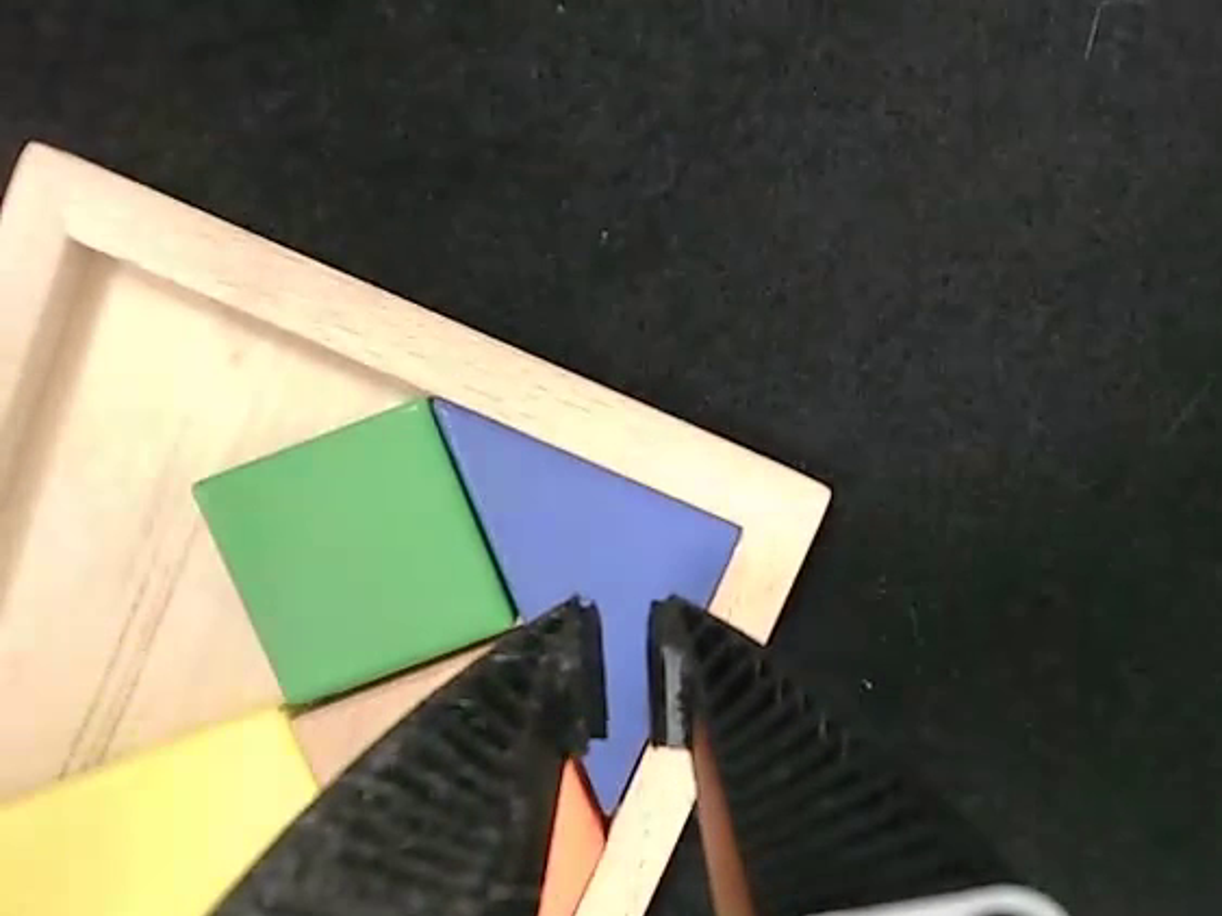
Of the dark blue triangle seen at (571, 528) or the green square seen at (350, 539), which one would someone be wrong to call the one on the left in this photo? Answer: The dark blue triangle
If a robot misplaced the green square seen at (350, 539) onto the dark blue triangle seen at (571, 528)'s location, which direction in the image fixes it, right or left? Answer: Left
